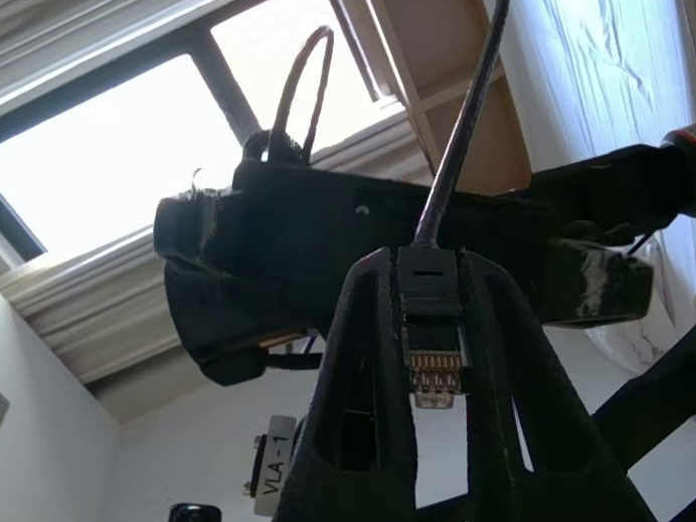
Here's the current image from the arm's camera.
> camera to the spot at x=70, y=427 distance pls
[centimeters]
Maybe 344.4 cm.
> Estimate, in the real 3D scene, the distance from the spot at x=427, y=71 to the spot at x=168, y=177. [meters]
roughly 1.453 m
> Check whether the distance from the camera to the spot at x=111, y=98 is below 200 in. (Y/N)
Y
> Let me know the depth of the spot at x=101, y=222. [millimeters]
Approximately 3524 mm.
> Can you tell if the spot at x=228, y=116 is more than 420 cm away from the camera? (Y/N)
N
